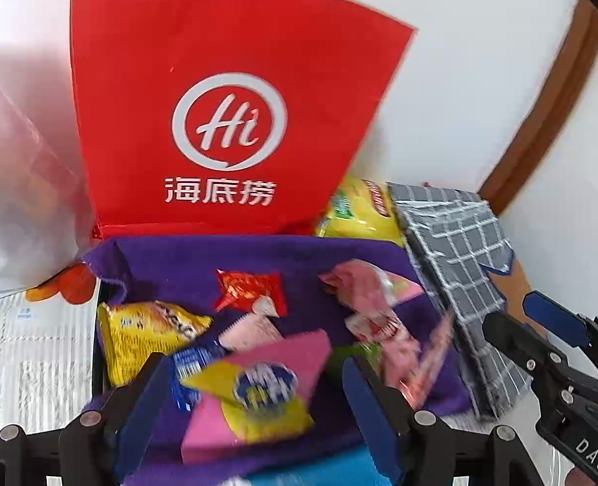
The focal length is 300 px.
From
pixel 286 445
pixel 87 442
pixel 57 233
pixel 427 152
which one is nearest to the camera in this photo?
pixel 87 442

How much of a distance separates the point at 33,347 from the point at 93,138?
0.188 m

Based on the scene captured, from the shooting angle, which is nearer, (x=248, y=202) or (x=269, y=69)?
(x=269, y=69)

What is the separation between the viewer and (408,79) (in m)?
0.339

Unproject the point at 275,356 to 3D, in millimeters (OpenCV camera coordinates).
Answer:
(-15, 75, 191)

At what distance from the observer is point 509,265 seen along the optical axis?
43.2cm

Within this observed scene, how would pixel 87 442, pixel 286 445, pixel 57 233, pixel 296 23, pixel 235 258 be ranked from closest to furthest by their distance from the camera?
pixel 87 442 → pixel 296 23 → pixel 286 445 → pixel 57 233 → pixel 235 258

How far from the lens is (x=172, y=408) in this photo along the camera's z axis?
190 mm

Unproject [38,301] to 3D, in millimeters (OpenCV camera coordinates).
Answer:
(-246, 49, 204)

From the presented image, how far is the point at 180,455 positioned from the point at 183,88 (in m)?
0.259

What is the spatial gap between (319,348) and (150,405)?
0.143 meters

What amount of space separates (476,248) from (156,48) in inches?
19.07

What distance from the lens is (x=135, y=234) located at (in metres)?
0.253

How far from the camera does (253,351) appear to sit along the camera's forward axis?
0.195 metres

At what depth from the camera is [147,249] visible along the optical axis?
257mm

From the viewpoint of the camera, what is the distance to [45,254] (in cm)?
20.2

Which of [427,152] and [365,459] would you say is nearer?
[365,459]

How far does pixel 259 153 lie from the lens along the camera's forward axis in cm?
23.4

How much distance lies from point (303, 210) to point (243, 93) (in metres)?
0.135

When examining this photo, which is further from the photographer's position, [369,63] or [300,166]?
[300,166]

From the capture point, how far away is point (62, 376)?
174 mm

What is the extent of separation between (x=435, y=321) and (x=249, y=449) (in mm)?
231

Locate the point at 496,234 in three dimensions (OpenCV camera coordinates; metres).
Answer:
(0.341, -0.025, 0.439)
